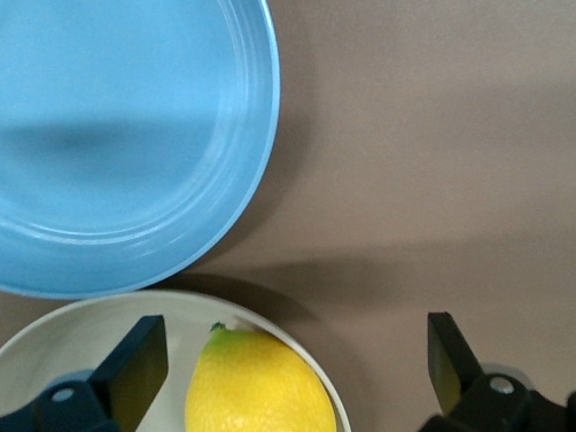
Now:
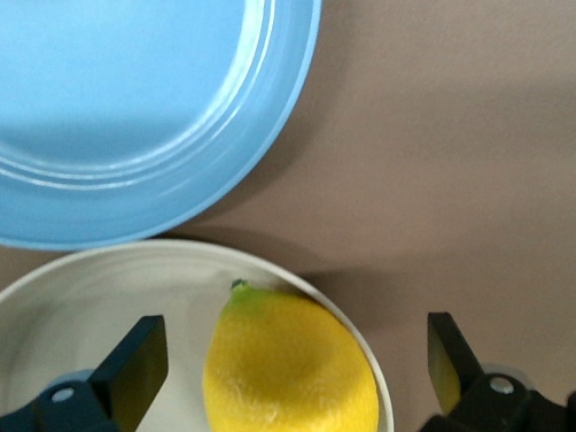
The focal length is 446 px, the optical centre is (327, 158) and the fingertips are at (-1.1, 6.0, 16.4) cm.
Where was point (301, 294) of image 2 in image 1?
[271, 337]
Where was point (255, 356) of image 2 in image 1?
[226, 391]
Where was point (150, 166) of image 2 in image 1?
[148, 224]
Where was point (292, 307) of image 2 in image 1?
[260, 349]
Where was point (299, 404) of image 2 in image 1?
out of view
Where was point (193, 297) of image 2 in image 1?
[181, 336]
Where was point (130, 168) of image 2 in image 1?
[132, 225]
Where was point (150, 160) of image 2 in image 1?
[148, 219]
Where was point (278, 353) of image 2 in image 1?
[245, 388]
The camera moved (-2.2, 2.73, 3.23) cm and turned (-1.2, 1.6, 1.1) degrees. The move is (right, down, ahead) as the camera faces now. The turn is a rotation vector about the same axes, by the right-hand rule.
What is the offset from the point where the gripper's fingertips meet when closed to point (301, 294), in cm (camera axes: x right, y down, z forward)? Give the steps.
Match in image 1: (271, 337)
Lens distortion: small
Corrected for the turn = (271, 337) rotated by (1.2, -1.6, -1.1) degrees = (262, 328)
Parallax in x = 262 - 301 = -39 px
Pixels from centre = 262 - 327 = -65 px
Depth = (focal length · move right - pixels from centre · move ahead) / parallax = (446 · (-2.2) - (-65) · 3.23) / (-39) = (-981.2 - (-209.95)) / (-39) = -771.25 / (-39) = 19.8 cm
Right of the camera = (x - centre x) · depth / focal length = (301 - 327) · 19.8 / 446 = -1.2 cm
Down from the camera = (y - centre y) · depth / focal length = (294 - 158) · 19.8 / 446 = 6.0 cm
From the fingertips = (right, down, depth) - fingertips = (-1.2, 6.0, 19.8) - (-1.1, 6.0, 16.4) = (-0.1, 0.0, 3.4) cm
Would closing now pinch that exact spot? no
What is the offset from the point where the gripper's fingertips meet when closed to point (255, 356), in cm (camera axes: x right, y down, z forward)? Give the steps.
Match in image 1: (226, 391)
Lens distortion: small
Corrected for the turn = (226, 391) rotated by (1.2, -1.6, -1.1) degrees = (218, 383)
Parallax in x = 218 - 255 = -37 px
Pixels from centre = 218 - 327 = -109 px
Depth = (focal length · move right - pixels from centre · move ahead) / parallax = (446 · (-2.2) - (-109) · 3.23) / (-37) = (-981.2 - (-352.07)) / (-37) = -629.13 / (-37) = 17.0 cm
Right of the camera = (x - centre x) · depth / focal length = (255 - 327) · 17.0 / 446 = -2.7 cm
Down from the camera = (y - centre y) · depth / focal length = (356 - 158) · 17.0 / 446 = 7.5 cm
From the fingertips = (right, down, depth) - fingertips = (-2.7, 7.5, 17.0) - (-1.1, 6.0, 16.4) = (-1.6, 1.5, 0.6) cm
Would closing now pinch that exact spot? maybe
